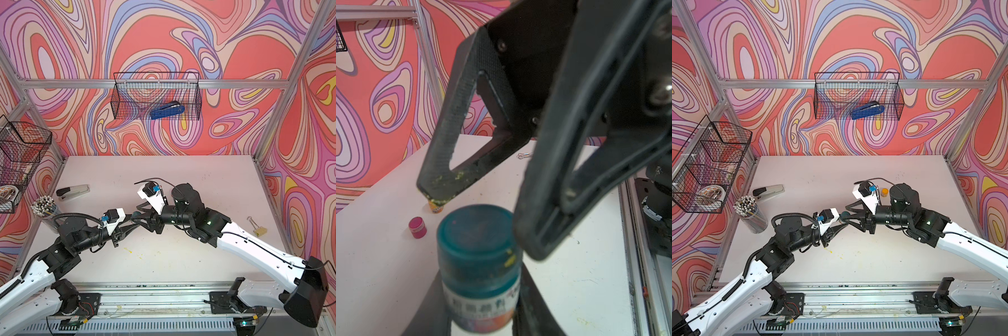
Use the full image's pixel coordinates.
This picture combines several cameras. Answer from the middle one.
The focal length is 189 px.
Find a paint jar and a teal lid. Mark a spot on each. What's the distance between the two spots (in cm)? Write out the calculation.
Paint jar: pixel (478, 271), depth ≈ 6.0 cm
Teal lid: pixel (476, 230), depth ≈ 7.2 cm
Offset across the image ≈ 0.9 cm
Depth offset = 7.2 - 6.0 = 1.2 cm
Distance = √(offset across the image² + depth offset²) = √(0.9² + 1.2²) = 1.5 cm
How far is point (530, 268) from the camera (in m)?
0.344
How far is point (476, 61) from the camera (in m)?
0.092
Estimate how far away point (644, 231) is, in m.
0.368
